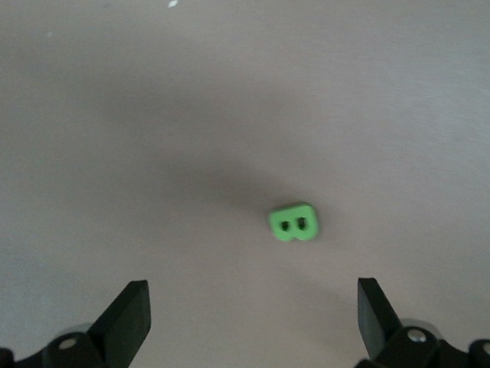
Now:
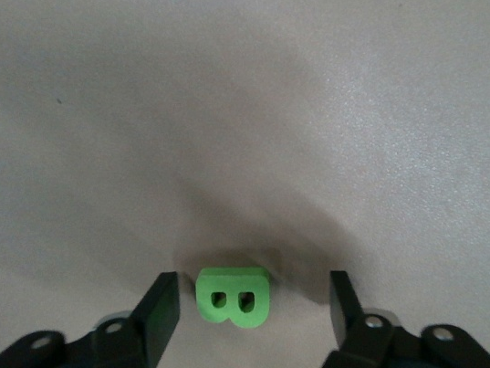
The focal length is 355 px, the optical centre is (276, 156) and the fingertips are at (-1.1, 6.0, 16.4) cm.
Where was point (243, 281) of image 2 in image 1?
[297, 212]
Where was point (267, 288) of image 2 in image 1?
[312, 212]
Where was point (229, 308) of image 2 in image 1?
[292, 229]
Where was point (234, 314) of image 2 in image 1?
[297, 232]
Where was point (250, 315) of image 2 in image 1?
[306, 231]
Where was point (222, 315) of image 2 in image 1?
[289, 234]
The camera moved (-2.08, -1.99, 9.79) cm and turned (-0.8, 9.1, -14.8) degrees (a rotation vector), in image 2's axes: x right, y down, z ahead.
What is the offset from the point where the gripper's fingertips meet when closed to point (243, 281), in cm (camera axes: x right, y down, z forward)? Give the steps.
In image 1: (297, 212)
Lens distortion: small
Without the rotation = (297, 212) rotated by (0.8, -9.1, 14.8) degrees = (227, 204)
Shift in y = 204 - 281 = -77 px
Pixels from centre = 204 - 156 = 48 px
Depth = (focal length · move down - pixels from centre · move ahead) / shift = (355 · (-1.99) - 48 · 9.79) / (-77) = (-706.45 - 469.92) / (-77) = -1176.37 / (-77) = 15.3 cm
Right of the camera = (x - centre x) · depth / focal length = (243 - 276) · 15.3 / 355 = -1.4 cm
Down from the camera = (y - centre y) · depth / focal length = (281 - 156) · 15.3 / 355 = 5.4 cm
From the fingertips = (right, down, depth) - fingertips = (-1.4, 5.4, 15.3) - (-1.1, 6.0, 16.4) = (-0.3, -0.6, -1.1) cm
Between the fingers? yes
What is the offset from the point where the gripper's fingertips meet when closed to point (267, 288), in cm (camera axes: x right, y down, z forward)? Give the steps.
In image 1: (312, 212)
Lens distortion: small
Without the rotation = (312, 212) rotated by (0.8, -9.1, 14.8) degrees = (241, 207)
Shift in y = 207 - 288 = -81 px
Pixels from centre = 207 - 156 = 51 px
Depth = (focal length · move down - pixels from centre · move ahead) / shift = (355 · (-1.99) - 51 · 9.79) / (-81) = (-706.45 - 499.29) / (-81) = -1205.74 / (-81) = 14.9 cm
Right of the camera = (x - centre x) · depth / focal length = (267 - 276) · 14.9 / 355 = -0.4 cm
Down from the camera = (y - centre y) · depth / focal length = (288 - 156) · 14.9 / 355 = 5.5 cm
From the fingertips = (right, down, depth) - fingertips = (-0.4, 5.5, 14.9) - (-1.1, 6.0, 16.4) = (0.7, -0.5, -1.5) cm
Between the fingers? yes
